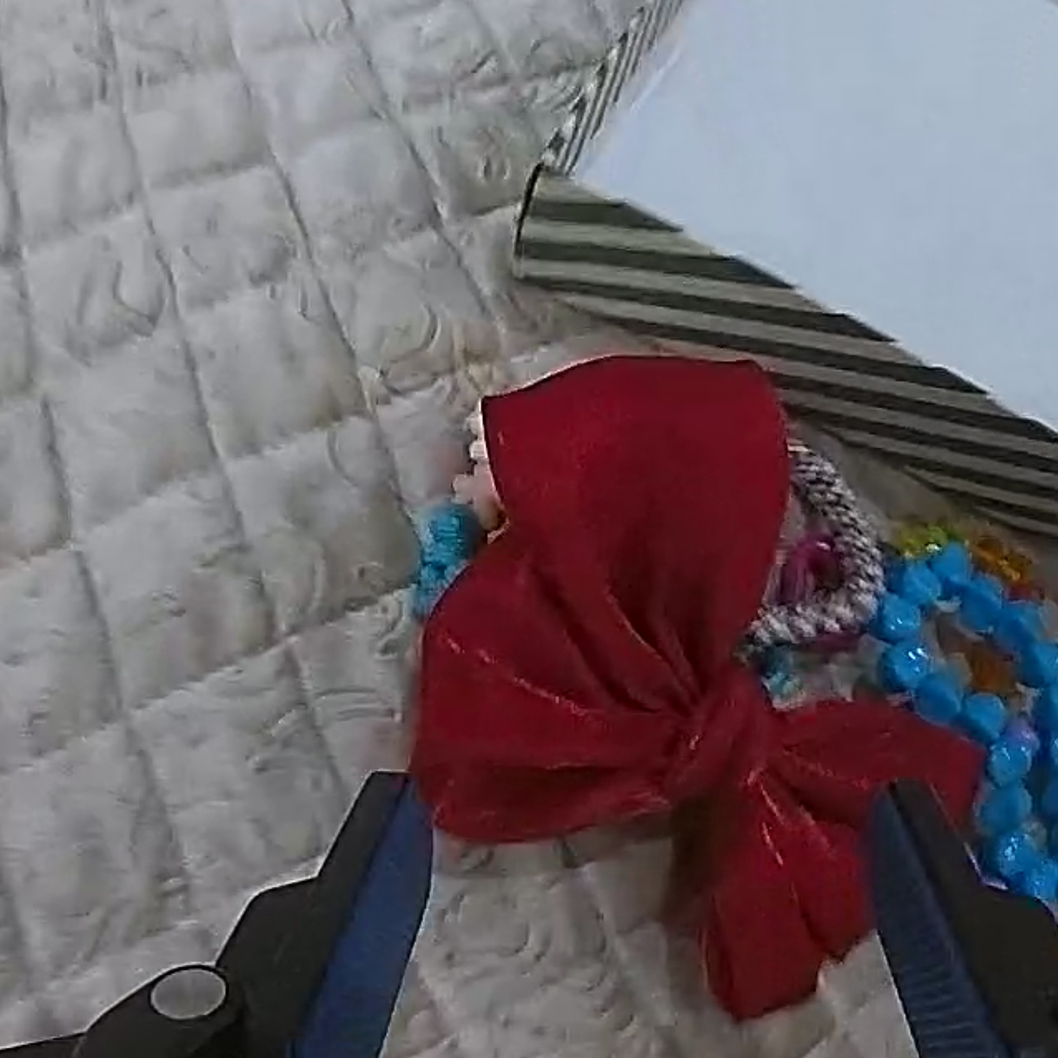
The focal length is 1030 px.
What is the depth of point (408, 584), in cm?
17.8
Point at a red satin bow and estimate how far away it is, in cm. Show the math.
Location: (587, 684)
Opposite edges: (488, 401), (816, 980)
Apparent size = √((816 − 488)² + (980 − 401)²) = 665 px
Actual size ≈ 10.5 cm
Depth = focal length × actual size ÷ apparent size = 1030 × 10.5 ÷ 665 = 16.3 cm
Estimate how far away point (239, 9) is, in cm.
22.0
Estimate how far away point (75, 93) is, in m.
0.199
